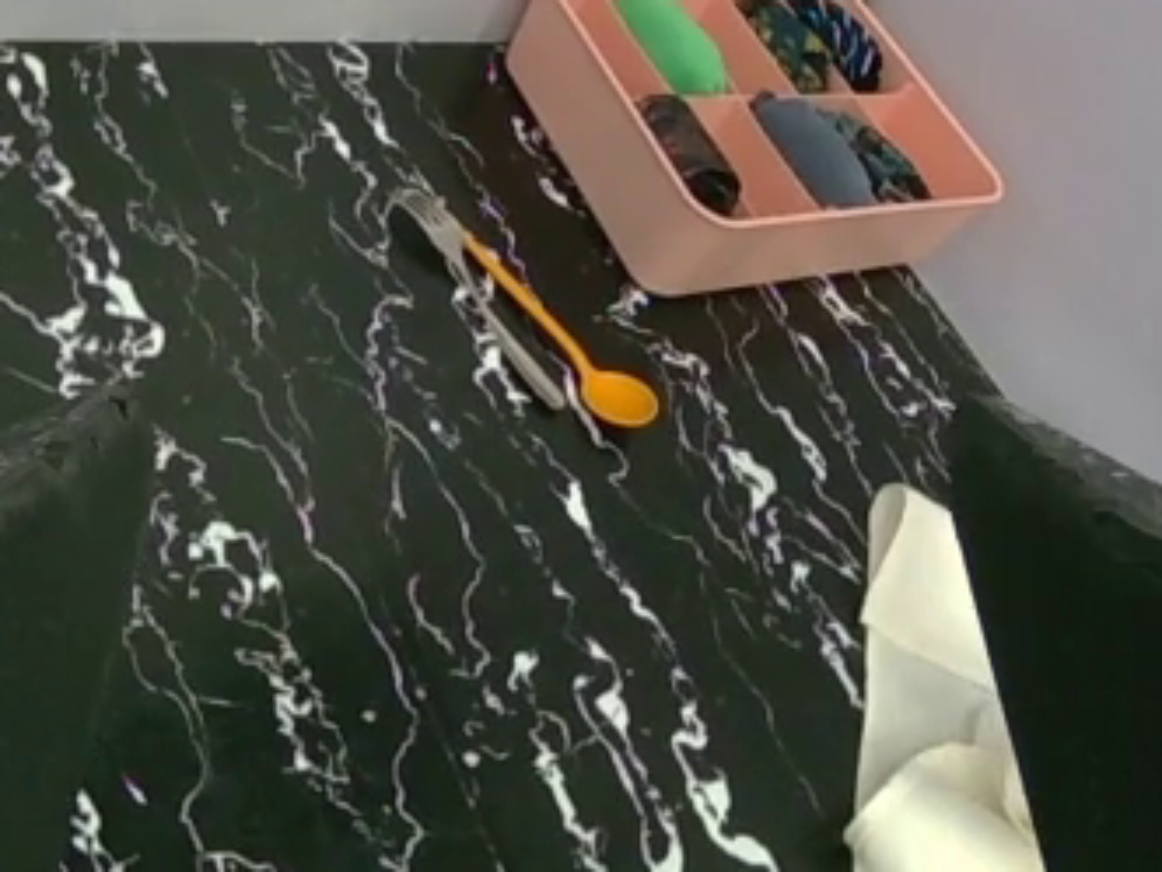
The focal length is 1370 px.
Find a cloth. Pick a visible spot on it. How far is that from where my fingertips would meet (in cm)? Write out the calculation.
Where the fingertips would meet: at (558, 422), depth: about 14.9 cm
Cloth: at (684, 141), depth: about 82.0 cm
Ahead = object depth - fingertip depth = 82.0 - 14.9 = 67.1 cm
Right of the fingertips: about 6.7 cm
Down from the fingertips: about -8.1 cm
Total distance = sqrt(ahead^2 + right^2 + down^2) = sqrt(67.1^2 + 6.7^2 + (-8.1)^2) = 67.9 cm
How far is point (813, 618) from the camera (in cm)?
73.3
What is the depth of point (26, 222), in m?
0.666
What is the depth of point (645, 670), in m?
0.661
